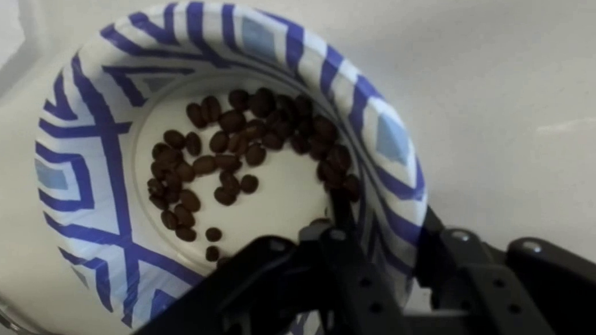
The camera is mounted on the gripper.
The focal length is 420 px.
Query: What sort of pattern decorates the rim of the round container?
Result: Blue geometric lines on white
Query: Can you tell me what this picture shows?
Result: A black gripper is holding the edge of a patterned bowl with dark brown beans inside, on a pale surface.
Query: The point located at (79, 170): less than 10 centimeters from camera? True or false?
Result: false
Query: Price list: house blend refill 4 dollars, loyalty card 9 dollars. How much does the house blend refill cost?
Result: 4 dollars
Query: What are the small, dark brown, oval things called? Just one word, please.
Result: Beans
